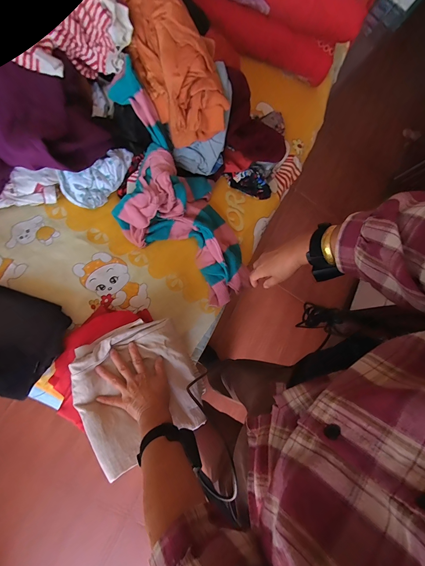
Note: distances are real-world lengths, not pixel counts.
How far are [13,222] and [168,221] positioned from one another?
14.97 inches

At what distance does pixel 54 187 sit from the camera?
66.3 centimetres

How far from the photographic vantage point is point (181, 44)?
60.0 centimetres

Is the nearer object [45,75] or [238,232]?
[45,75]

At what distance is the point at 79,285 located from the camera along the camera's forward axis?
0.659m

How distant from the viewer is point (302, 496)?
7.46 inches

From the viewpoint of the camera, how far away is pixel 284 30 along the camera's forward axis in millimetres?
953

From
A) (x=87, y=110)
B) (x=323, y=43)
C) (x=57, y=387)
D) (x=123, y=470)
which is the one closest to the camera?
(x=123, y=470)

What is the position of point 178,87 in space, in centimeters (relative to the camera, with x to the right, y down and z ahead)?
(-7.8, -43.8, 61.7)

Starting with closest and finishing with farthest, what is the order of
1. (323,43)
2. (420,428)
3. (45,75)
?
(420,428) → (45,75) → (323,43)

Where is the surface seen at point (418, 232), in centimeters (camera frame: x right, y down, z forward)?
(22.6, -5.4, 30.8)

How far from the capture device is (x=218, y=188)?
2.811ft

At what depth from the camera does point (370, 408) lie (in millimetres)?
206

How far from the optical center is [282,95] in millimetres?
1053

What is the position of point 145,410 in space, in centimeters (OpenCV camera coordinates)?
(-11.9, 22.8, 46.3)

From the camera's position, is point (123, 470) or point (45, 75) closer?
point (123, 470)

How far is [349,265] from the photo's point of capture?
390 millimetres

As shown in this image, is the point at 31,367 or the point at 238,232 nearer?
the point at 31,367

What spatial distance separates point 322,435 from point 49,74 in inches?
31.73

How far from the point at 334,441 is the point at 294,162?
100.7 centimetres

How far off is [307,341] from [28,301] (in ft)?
3.909

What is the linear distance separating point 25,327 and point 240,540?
1.836 ft

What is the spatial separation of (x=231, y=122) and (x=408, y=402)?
73.8cm
